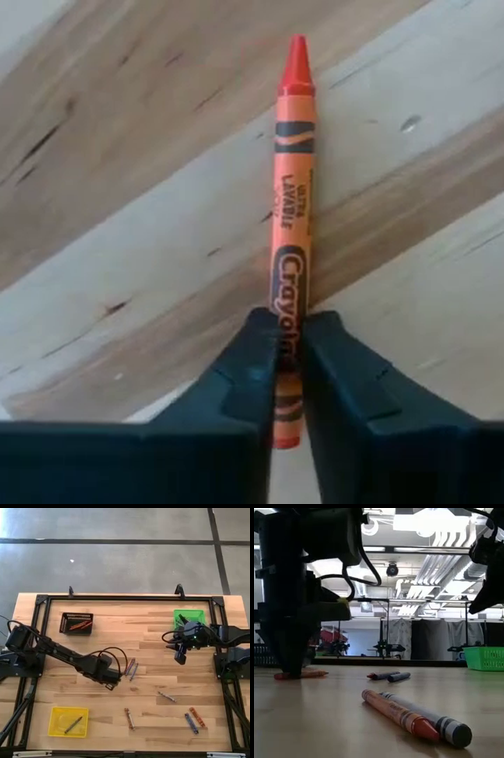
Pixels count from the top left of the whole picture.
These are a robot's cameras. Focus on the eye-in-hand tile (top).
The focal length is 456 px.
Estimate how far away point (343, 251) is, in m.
0.091
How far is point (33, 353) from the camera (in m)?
0.104
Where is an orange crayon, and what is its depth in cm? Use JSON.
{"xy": [288, 209], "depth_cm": 8.6}
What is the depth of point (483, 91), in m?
0.082
